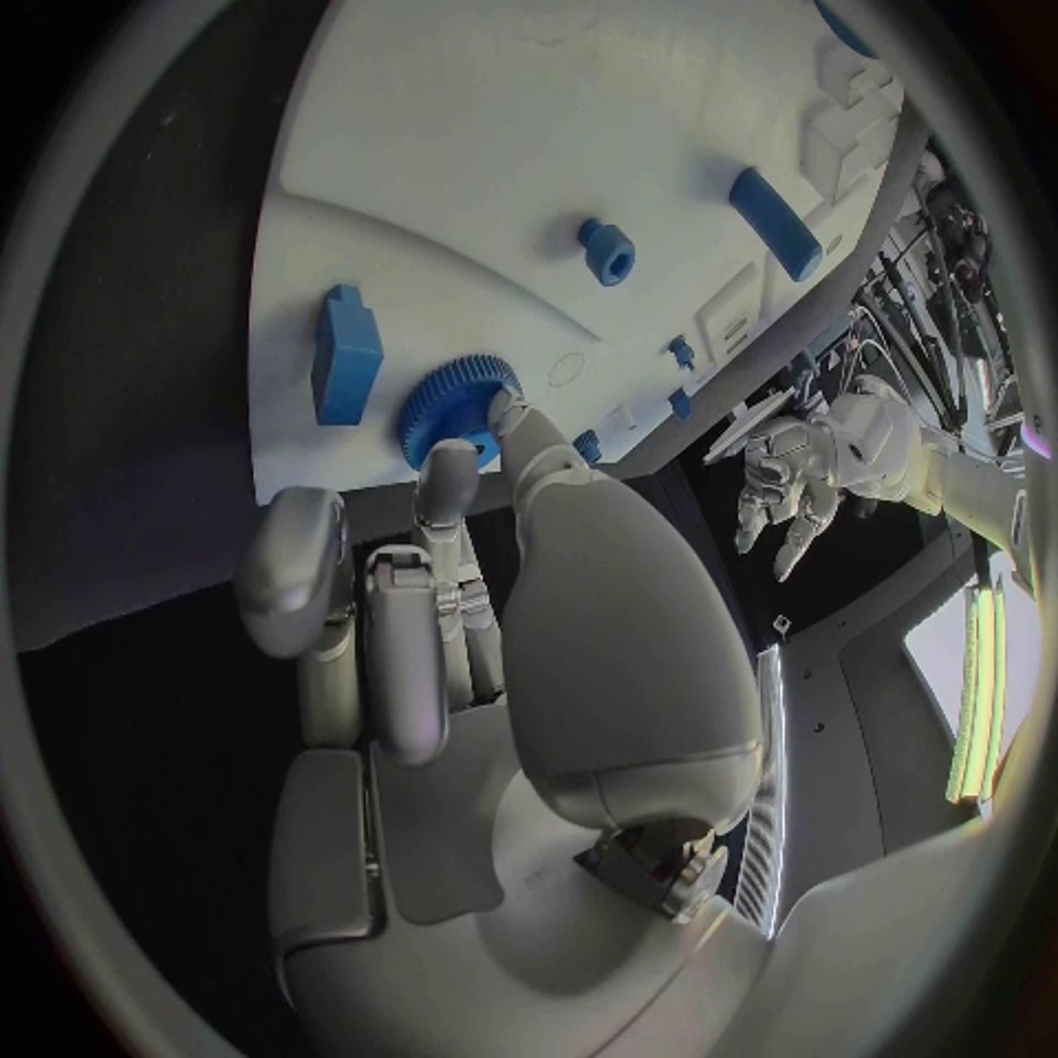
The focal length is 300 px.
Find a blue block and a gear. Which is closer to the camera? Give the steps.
Blue block: pixel (342, 355), depth ≈ 5.4 cm
Gear: pixel (450, 411), depth ≈ 11.2 cm
Comparison: 5.4 < 11.2
Answer: blue block
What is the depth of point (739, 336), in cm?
19.6
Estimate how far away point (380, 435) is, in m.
0.12
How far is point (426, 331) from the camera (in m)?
0.09
